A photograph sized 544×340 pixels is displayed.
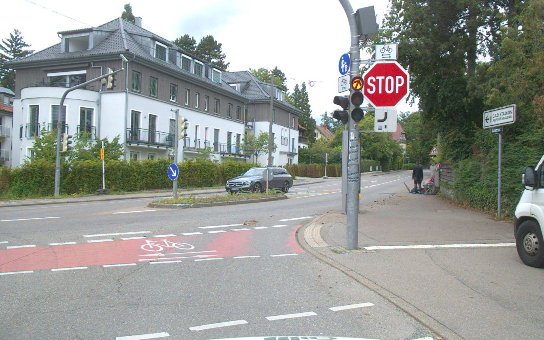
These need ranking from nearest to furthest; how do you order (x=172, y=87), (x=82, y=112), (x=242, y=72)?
(x=82, y=112), (x=172, y=87), (x=242, y=72)

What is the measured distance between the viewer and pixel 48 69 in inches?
1498

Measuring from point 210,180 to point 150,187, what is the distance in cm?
549

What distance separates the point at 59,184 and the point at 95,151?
8870 mm

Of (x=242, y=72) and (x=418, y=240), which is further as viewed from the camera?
(x=242, y=72)

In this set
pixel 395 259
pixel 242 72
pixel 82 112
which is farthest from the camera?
pixel 242 72

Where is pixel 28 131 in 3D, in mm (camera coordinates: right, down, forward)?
(-18848, -2594, 34797)

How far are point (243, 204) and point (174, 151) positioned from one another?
23620 mm

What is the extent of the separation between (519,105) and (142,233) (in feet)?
36.2

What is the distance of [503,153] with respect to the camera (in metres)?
14.0

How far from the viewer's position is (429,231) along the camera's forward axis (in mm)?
11191

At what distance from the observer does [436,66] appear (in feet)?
63.5

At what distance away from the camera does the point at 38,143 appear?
98.7 feet

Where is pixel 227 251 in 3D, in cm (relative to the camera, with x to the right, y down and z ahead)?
(-91, 148, 850)

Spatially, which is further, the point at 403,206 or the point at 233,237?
the point at 403,206

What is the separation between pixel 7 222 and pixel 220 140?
3650 centimetres

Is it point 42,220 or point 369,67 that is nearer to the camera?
point 369,67

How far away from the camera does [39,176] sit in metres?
24.6

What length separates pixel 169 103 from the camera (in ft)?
131

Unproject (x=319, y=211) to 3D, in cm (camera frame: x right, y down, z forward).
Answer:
(155, 151, 1642)

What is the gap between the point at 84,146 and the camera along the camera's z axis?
35.1 metres

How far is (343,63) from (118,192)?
21.2 meters

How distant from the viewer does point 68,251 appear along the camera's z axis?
8194 millimetres
